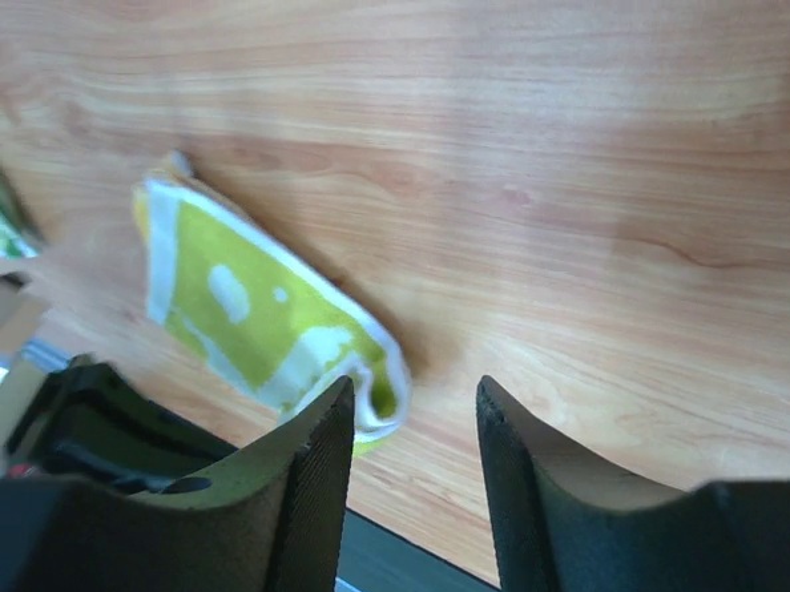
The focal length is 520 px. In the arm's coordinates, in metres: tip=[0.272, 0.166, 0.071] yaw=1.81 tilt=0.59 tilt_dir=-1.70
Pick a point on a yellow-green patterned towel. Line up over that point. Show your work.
Yellow-green patterned towel: pixel (270, 325)
Going straight down, the gripper lands at: (507, 283)
Error right in the picture ≈ -0.125 m
Error up in the picture ≈ -0.065 m
Picture right, in the arm's axes = (cos(yaw), sin(yaw)) = (cos(1.81), sin(1.81)) = (-0.237, 0.972)
Picture up, in the arm's axes = (-sin(yaw), cos(yaw)) = (-0.972, -0.237)
Move = error right × picture right + error up × picture up = -0.125 × (-0.237, 0.972) + (-0.065) × (-0.972, -0.237) = (0.093, -0.106) m
Goal = tip + move = (0.272, 0.166) + (0.093, -0.106) = (0.365, 0.060) m
Length of the move = √(0.093² + (-0.106)²) = 0.141 m
Already lined up (within 0.02 m)? 0.141 ≥ 0.02, so no
